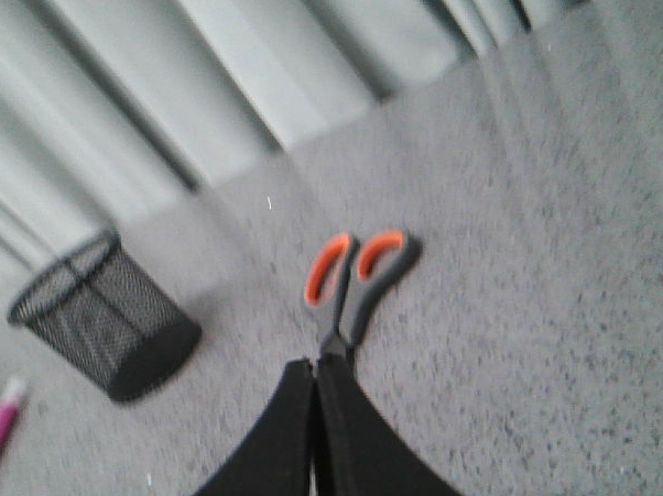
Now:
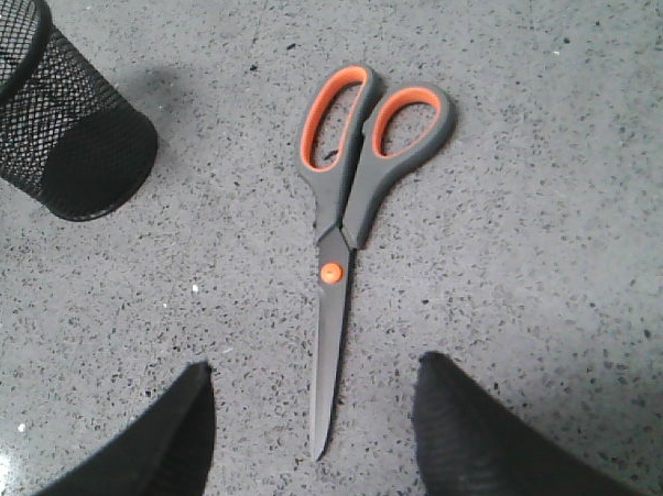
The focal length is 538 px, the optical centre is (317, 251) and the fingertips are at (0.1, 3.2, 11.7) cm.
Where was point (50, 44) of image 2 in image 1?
[115, 258]
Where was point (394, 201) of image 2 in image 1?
[381, 308]
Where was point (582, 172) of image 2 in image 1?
[521, 244]
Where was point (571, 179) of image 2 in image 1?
[514, 251]
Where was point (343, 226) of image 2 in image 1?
[340, 332]
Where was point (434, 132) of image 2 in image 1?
[400, 253]
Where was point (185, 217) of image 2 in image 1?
[218, 372]
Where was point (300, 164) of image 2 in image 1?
[305, 307]
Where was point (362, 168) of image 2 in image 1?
[351, 292]
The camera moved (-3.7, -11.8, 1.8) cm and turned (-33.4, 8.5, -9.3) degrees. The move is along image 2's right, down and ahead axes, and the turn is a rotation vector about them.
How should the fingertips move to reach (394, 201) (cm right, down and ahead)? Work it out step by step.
Match in image 1: (381, 308)
Lens distortion: small
Without the rotation = (381, 308) rotated by (33.4, -8.5, 9.3) degrees = (318, -21)
Parallax in y = -21 - 201 = -222 px
Pixels from centre = -21 - 251 = -272 px
Depth = (focal length * move down - pixels from centre * move ahead) / parallax = (538 * (-11.8) - (-272) * 1.8) / (-222) = (-6348.4 - (-489.6)) / (-222) = -5858.8 / (-222) = 26.4 cm
Right of the camera = (x - centre x) * depth / focal length = (394 - 317) * 26.4 / 538 = 3.8 cm
Down from the camera = (y - centre y) * depth / focal length = (201 - 251) * 26.4 / 538 = -2.5 cm
From the fingertips = (right, down, depth) - fingertips = (3.8, -2.5, 26.4) - (0.1, 3.2, 11.7) = (3.7, -5.7, 14.7) cm
Between the fingers? no
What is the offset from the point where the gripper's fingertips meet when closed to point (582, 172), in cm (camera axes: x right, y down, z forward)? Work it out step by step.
Match in image 1: (521, 244)
Lens distortion: small
Without the rotation = (521, 244) rotated by (33.4, -8.5, 9.3) degrees = (486, -68)
Parallax in y = -68 - 172 = -240 px
Pixels from centre = -68 - 251 = -319 px
Depth = (focal length * move down - pixels from centre * move ahead) / parallax = (538 * (-11.8) - (-319) * 1.8) / (-240) = (-6348.4 - (-574.2)) / (-240) = -5774.2 / (-240) = 24.1 cm
Right of the camera = (x - centre x) * depth / focal length = (582 - 317) * 24.1 / 538 = 11.9 cm
Down from the camera = (y - centre y) * depth / focal length = (172 - 251) * 24.1 / 538 = -3.5 cm
From the fingertips = (right, down, depth) - fingertips = (11.9, -3.5, 24.1) - (0.1, 3.2, 11.7) = (11.8, -6.7, 12.4) cm
Between the fingers? no
